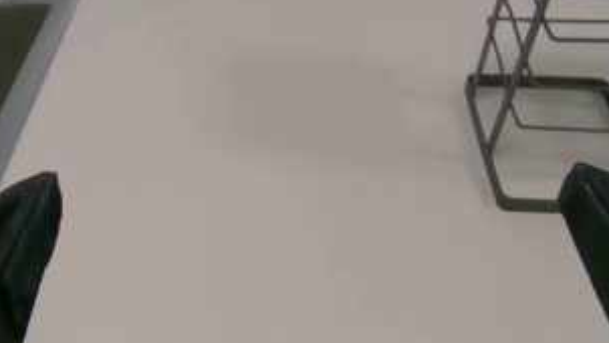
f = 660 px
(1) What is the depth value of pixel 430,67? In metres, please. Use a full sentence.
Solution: The camera is separated from pixel 430,67 by 0.566 m.
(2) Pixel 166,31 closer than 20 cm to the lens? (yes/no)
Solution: no
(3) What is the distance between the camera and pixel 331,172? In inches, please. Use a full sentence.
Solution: Measured from the camera, pixel 331,172 is 18.0 in away.
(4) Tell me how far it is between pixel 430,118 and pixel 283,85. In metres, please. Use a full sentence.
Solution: The distance separating pixel 430,118 and pixel 283,85 is roughly 0.119 m.
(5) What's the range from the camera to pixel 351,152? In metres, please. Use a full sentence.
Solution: Pixel 351,152 lies at roughly 0.473 m from the camera.
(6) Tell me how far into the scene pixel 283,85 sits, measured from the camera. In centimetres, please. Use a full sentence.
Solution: The camera sees pixel 283,85 at a depth of 53.5 cm.
